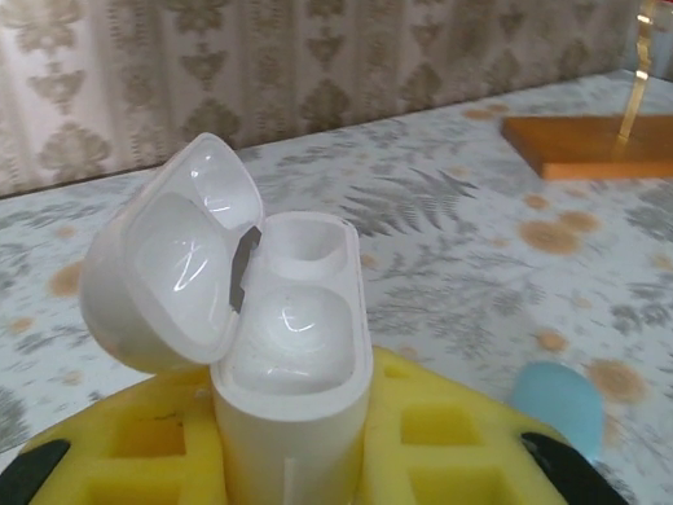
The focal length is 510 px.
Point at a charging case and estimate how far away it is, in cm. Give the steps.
Position in the image: (193, 281)
Opposite edges: (144, 187), (360, 446)
Size in the image = sqrt((360 - 144)^2 + (446 - 187)^2) = 337 px
Actual size ≈ 4.5 cm
Depth = focal length * actual size / size in the image = 510 * 4.5 / 337 = 6.8 cm
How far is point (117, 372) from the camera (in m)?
0.296
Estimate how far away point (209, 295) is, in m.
0.067
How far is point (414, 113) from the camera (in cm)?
66.6
